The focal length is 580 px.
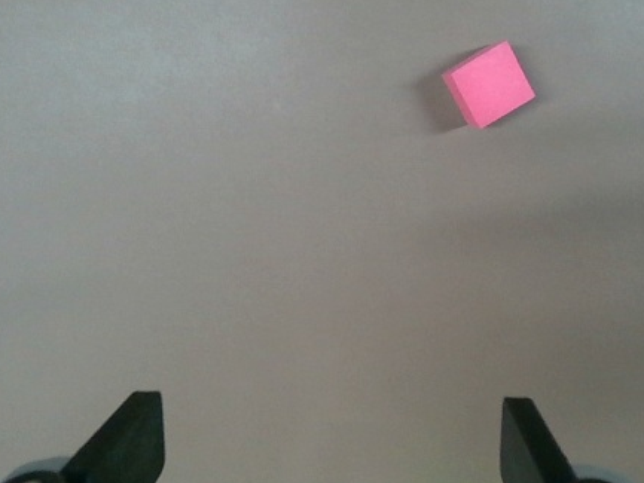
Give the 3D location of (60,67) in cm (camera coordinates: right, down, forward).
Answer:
(-26.4, -17.7, 59.5)

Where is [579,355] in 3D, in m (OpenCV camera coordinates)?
(0.294, 0.131, 0.641)

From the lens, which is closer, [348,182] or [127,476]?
[127,476]

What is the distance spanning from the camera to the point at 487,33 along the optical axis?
55.4 cm

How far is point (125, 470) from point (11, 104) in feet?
1.899

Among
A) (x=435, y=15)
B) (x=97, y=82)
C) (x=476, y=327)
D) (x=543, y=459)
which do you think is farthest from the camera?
(x=476, y=327)

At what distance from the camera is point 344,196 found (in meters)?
0.610

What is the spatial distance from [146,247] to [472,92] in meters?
0.378

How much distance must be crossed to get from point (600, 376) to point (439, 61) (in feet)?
1.319

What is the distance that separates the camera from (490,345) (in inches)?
25.39

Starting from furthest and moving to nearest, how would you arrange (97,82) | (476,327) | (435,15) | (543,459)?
(476,327) → (97,82) → (435,15) → (543,459)

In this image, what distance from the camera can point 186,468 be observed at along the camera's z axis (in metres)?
0.714

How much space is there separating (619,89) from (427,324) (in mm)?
322

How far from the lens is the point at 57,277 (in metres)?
0.658

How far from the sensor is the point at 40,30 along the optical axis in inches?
23.06

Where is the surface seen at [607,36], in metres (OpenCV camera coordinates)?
(0.287, -0.206, 0.546)

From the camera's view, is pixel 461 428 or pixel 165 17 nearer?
pixel 165 17

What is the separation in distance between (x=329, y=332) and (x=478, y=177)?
237 millimetres

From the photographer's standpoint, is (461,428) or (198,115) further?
(461,428)

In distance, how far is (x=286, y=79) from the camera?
22.89 inches

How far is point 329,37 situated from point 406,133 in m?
0.123

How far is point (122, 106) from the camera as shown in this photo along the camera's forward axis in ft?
1.971

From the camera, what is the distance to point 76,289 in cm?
66.0
